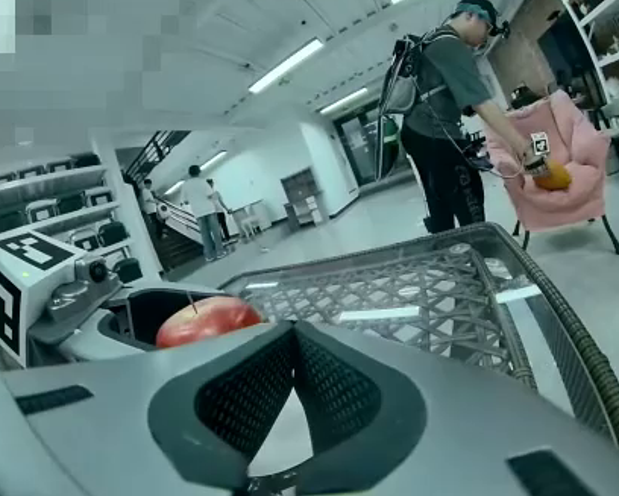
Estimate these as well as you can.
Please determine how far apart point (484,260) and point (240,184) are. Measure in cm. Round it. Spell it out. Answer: Five hundred thirty-five centimetres
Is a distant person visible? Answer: Yes
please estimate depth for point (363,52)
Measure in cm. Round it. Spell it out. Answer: Three hundred thirty-one centimetres
